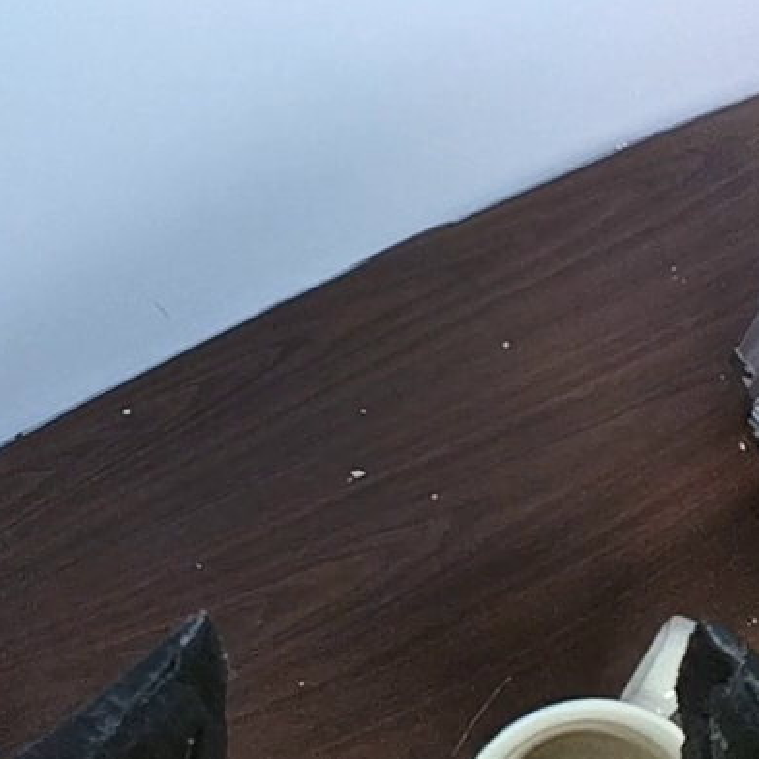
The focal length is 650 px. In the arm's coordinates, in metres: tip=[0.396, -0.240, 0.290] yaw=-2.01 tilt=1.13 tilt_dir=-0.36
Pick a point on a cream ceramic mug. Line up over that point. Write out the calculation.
Cream ceramic mug: at (589, 734)
Spot straight below the gripper: (519, 729)
Offset right in the image ≈ 0.025 m
Offset up in the image ≈ -0.003 m
Image right, in the arm's axes = (cos(yaw), sin(yaw)) = (cos(-2.01), sin(-2.01)) = (-0.425, -0.905)
Image up, in the arm's axes = (-sin(yaw), cos(yaw)) = (0.905, -0.425)
Move = offset right * image right + offset up * image up = 0.025 * (-0.425, -0.905) + (-0.003) * (0.905, -0.425) = (-0.013, -0.021) m
Goal = tip + move = (0.396, -0.240) + (-0.013, -0.021) = (0.383, -0.261) m
Distance to move = sqrt((-0.013)^2 + (-0.021)^2) = 0.025 m
Lined up before moving (within 0.02 m)? 0.025 >= 0.02, so no
